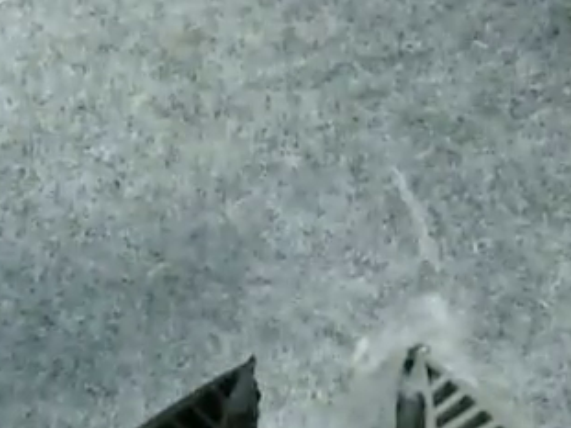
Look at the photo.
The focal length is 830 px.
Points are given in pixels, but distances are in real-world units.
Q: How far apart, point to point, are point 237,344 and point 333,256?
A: About 27 mm.
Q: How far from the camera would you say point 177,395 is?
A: About 172 mm.
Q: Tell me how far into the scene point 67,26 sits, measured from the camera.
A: About 187 mm.
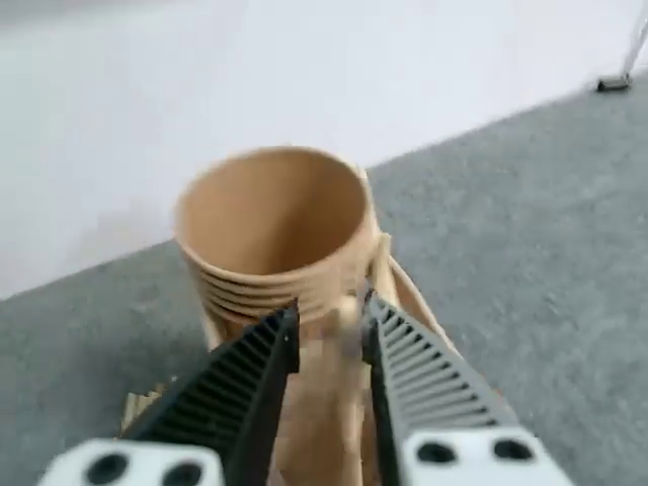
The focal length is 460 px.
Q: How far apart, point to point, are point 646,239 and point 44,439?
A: About 482 mm.
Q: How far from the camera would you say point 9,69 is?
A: About 324 mm.
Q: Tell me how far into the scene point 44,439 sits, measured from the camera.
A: About 312 mm.
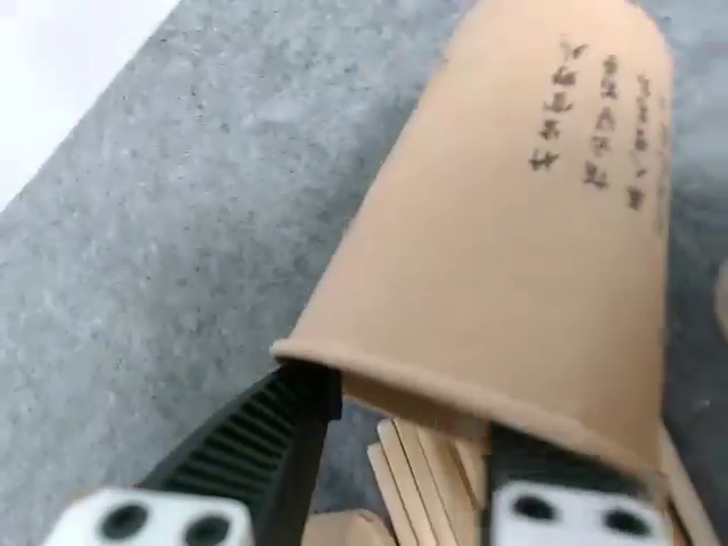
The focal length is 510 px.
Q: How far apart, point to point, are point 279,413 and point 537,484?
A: About 50 mm.
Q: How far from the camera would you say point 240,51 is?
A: About 185 mm.
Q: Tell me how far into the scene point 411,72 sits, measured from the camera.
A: About 159 mm.
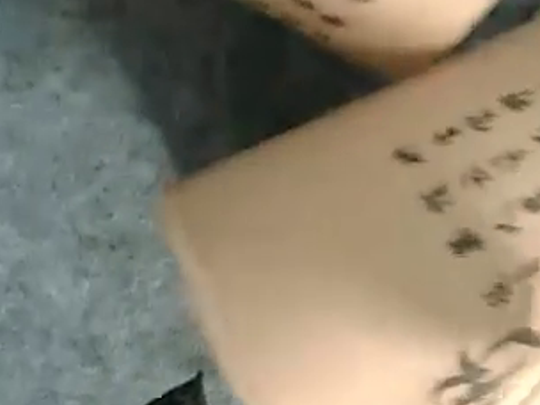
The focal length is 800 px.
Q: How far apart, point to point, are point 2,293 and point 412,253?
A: About 111 mm.
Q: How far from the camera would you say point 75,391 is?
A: About 194 mm.
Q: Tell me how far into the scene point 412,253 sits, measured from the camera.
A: About 122 mm.
